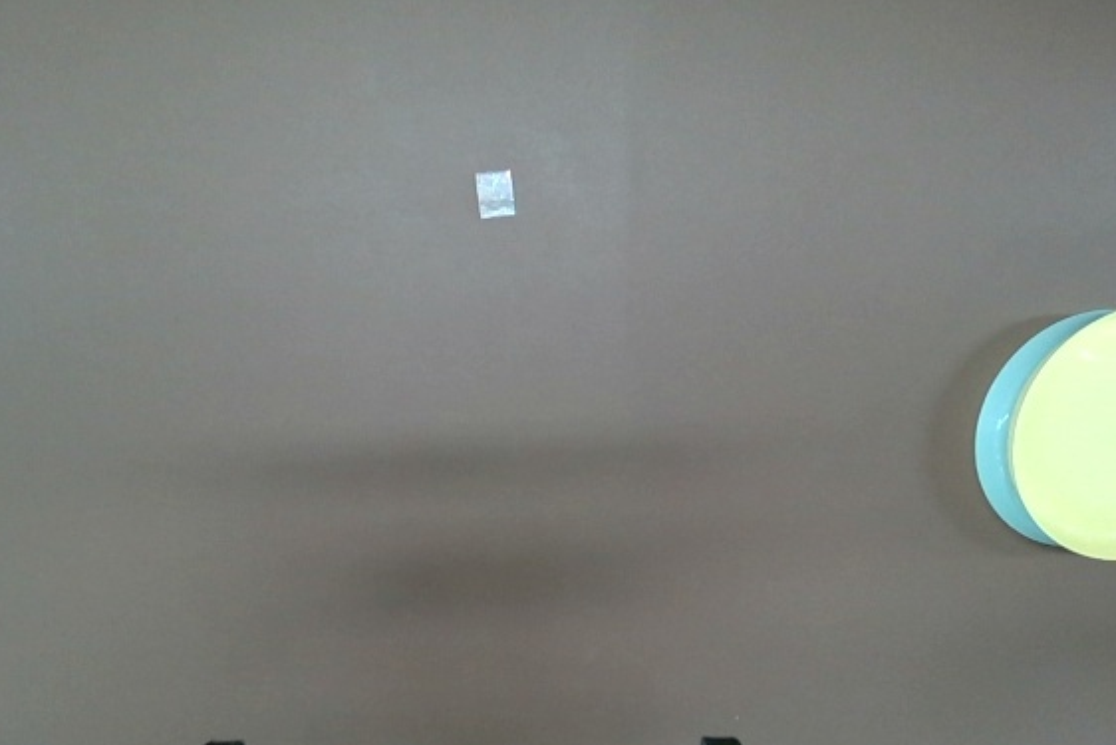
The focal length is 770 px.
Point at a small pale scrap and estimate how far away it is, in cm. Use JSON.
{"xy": [497, 199], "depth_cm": 52.1}
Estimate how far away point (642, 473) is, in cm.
57.0
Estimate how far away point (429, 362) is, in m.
0.55
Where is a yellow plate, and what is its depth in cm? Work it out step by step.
Pixel: (1083, 418)
Edges: (1081, 330), (1081, 553)
Size in the image = 553 - 330 = 223 px
True size ≈ 16.3 cm
Depth = focal length × true size / size in the image = 770 × 16.3 / 223 = 56.3 cm
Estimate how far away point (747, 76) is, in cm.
50.9
